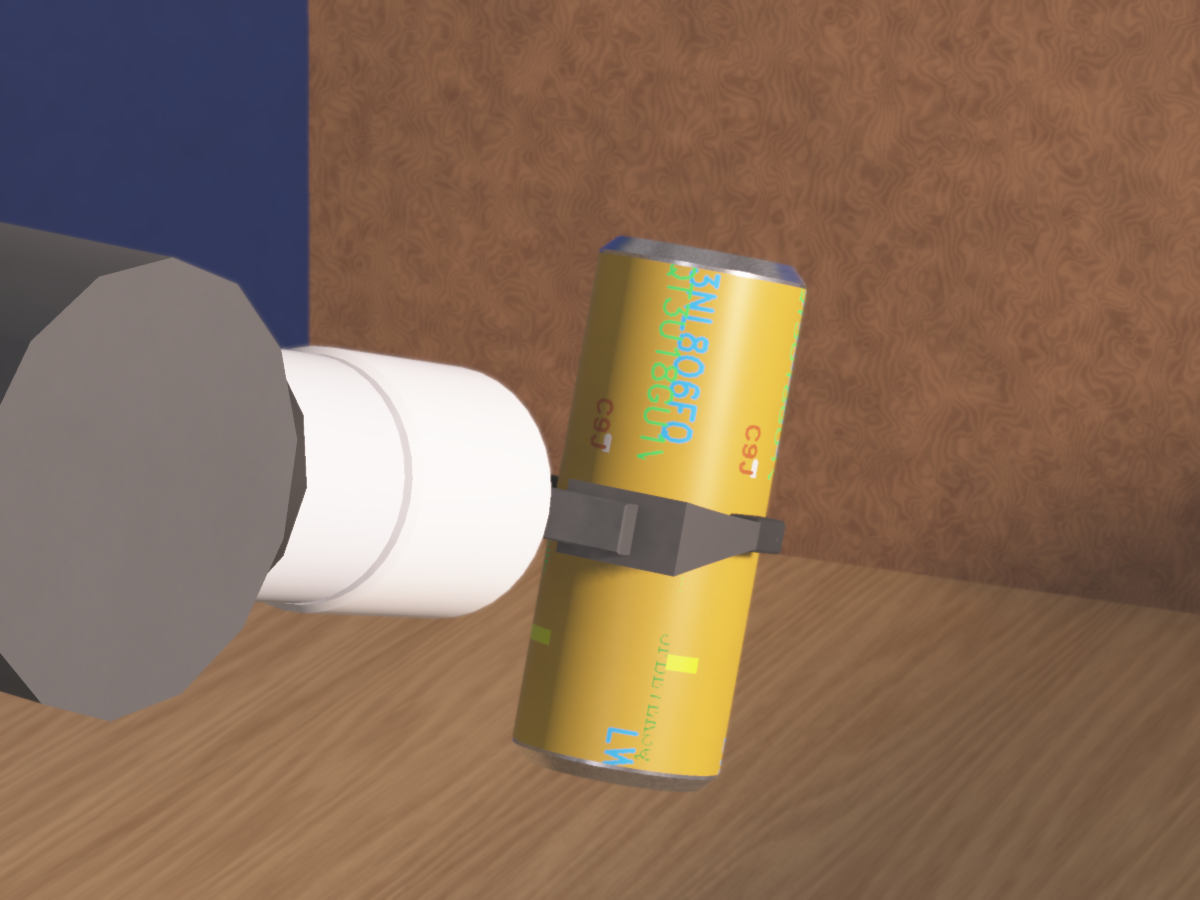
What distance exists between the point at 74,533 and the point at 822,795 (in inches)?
46.34

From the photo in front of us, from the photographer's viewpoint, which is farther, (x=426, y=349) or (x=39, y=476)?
(x=426, y=349)

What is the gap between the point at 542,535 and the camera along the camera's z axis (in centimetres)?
88.9

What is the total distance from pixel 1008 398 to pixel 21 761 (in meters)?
0.589

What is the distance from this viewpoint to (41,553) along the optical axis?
0.702m

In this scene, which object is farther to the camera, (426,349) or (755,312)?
(426,349)

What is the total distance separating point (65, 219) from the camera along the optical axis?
409.8 centimetres

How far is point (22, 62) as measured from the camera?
406.7 cm

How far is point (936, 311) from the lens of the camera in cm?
214.9

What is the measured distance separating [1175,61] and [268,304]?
2.092 meters

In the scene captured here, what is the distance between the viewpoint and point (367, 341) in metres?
2.295

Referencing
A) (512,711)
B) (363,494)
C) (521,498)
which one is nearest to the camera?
(363,494)

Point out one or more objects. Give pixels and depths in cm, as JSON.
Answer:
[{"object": "can", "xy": [676, 435], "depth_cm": 97.2}]

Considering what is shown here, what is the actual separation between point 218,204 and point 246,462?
3324 millimetres

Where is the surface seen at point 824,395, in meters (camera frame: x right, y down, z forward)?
(0.124, -0.030, 2.188)

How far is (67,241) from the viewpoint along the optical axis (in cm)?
72.6

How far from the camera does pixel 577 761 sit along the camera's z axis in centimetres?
97.6

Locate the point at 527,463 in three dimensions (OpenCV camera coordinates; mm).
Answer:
(-16, 3, 881)
